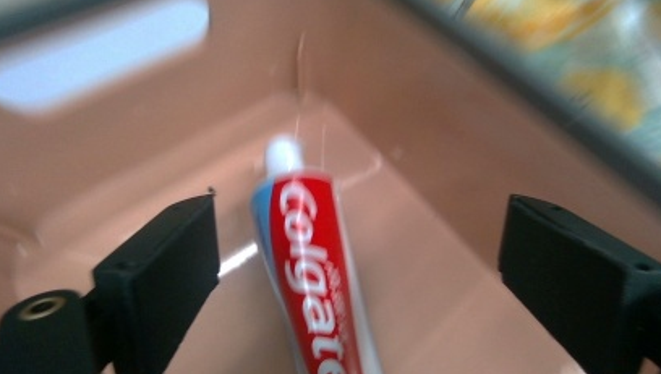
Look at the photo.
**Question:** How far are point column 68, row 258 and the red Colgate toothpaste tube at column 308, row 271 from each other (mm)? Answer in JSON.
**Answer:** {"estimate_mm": 119}

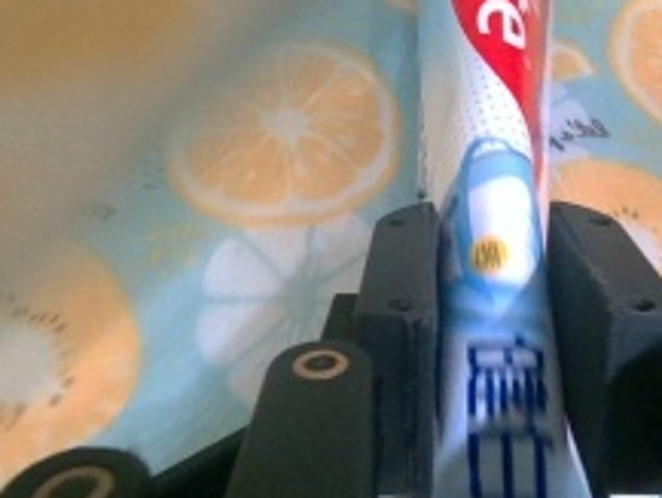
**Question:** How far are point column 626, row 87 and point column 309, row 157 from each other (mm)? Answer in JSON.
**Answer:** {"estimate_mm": 80}

